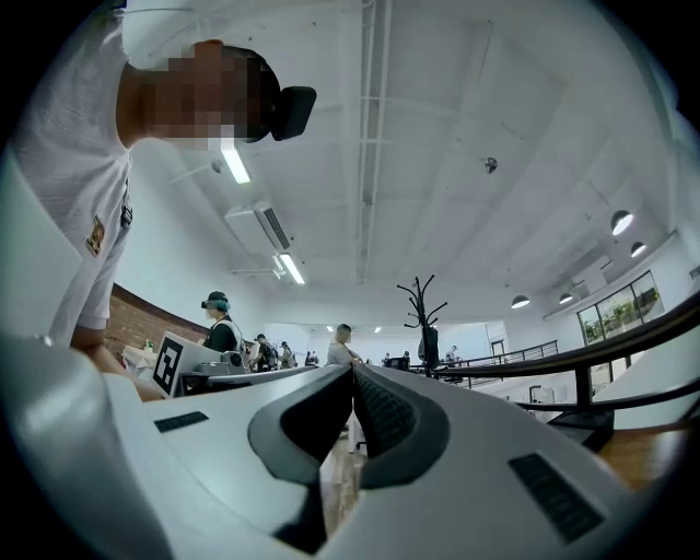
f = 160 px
(1) Please give distance of the spot at [380, 159] from the spot at [299, 191]. [centimeters]
Solution: That's roughly 157 centimetres.
(2) How far into the scene is the spot at [380, 159], counting from the camera, in centimeters?
Solution: It's about 241 centimetres away.
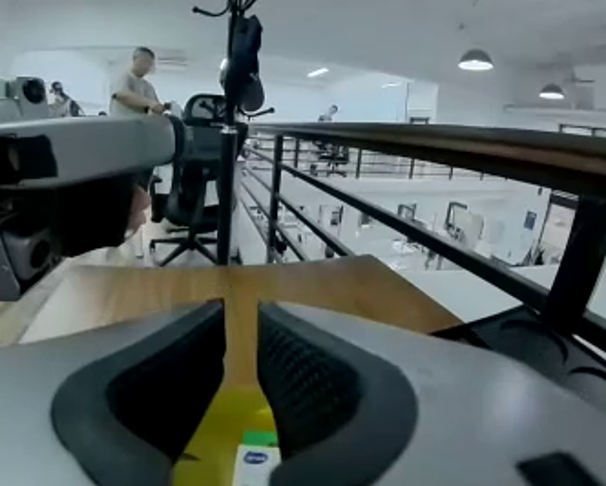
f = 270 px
(3) Please give distance of the spot at [232, 134] from the spot at [349, 48]. [centimeters]
Solution: That's roughly 504 centimetres.
(4) How far into the scene is the spot at [413, 75], counting from the camera, in centimeters?
Solution: It's about 528 centimetres away.
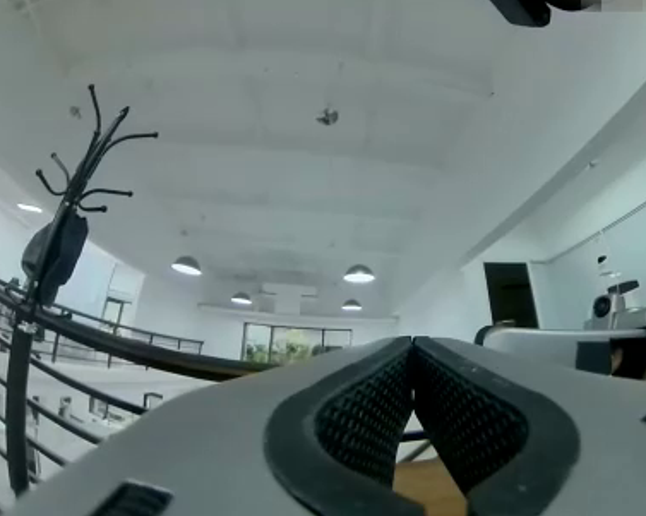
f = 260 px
(5) Please give distance of the spot at [401, 78] from the spot at [619, 23]. [centimeters]
Solution: That's roughly 243 centimetres.
(6) How far into the scene is the spot at [225, 203], counting from the camera, in centimeters?
Solution: It's about 586 centimetres away.
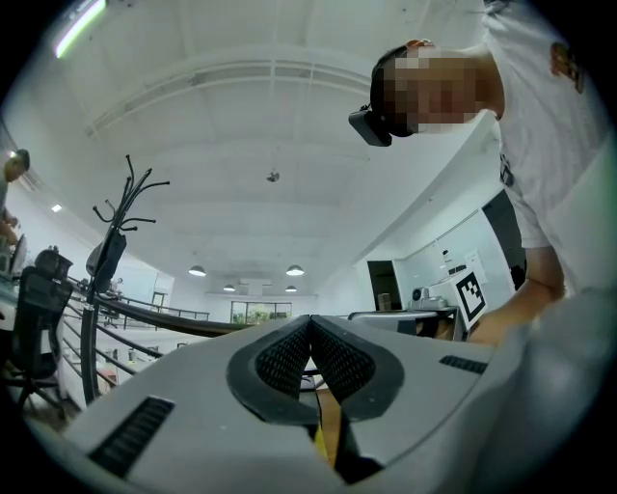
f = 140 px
(7) Please give distance of the spot at [388, 303] from the spot at [243, 199]. [centimeters]
Solution: That's roughly 441 centimetres.
(8) How far into the scene is the spot at [388, 303], counting from the camera, in centimeters?
Solution: It's about 258 centimetres away.
